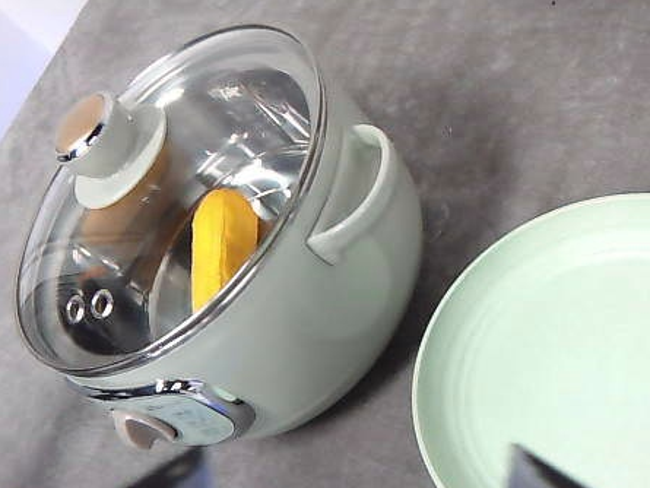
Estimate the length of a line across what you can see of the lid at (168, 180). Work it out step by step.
Real span ≈ 24.6 cm
Edges: (45, 362), (271, 28)
Apparent span = √((271 − 45)² + (362 − 28)²) = 403 px
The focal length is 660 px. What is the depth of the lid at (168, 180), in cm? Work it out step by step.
Distance = focal length × real span / apparent span = 660 × 24.6 / 403 = 40.3 cm
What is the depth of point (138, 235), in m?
0.474
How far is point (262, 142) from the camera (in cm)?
45.8
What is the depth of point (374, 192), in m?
0.318
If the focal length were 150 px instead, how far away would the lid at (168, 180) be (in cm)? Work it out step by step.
Distance = focal length × real span / apparent span = 150 × 24.6 / 403 = 9.2 cm
